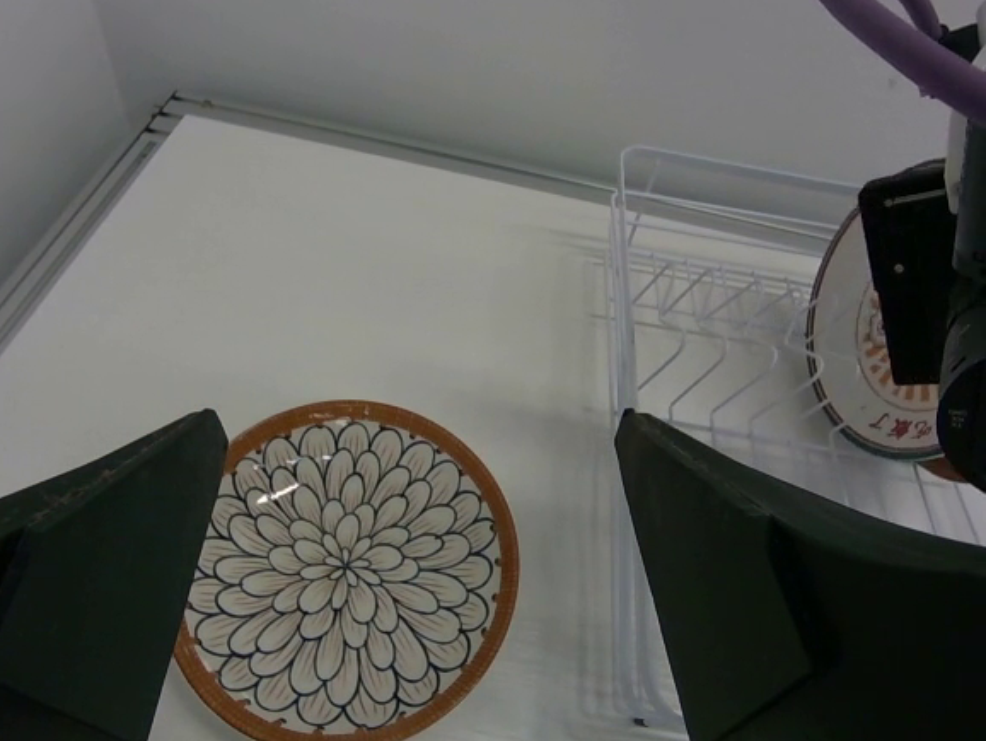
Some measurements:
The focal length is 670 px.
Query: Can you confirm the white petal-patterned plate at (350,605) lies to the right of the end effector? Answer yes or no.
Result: No.
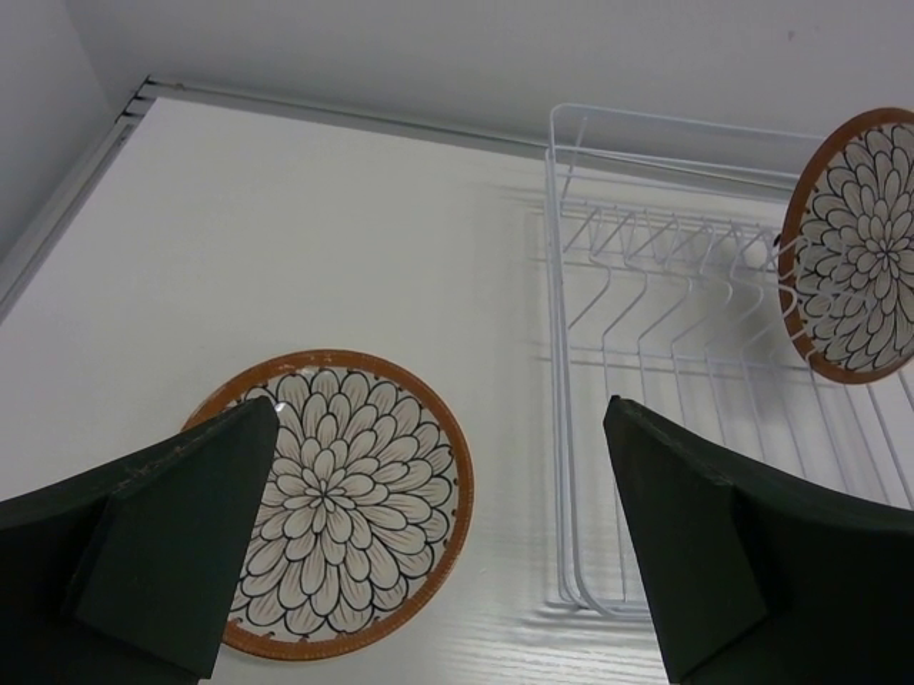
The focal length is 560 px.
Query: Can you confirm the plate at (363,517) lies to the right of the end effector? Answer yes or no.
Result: No.
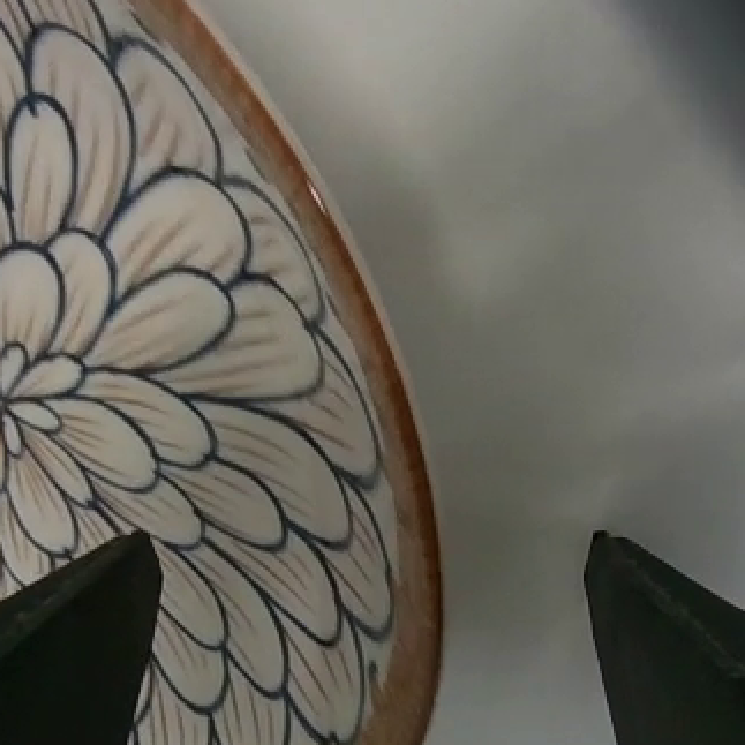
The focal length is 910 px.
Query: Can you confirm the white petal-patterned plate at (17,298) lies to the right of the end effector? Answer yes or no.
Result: No.
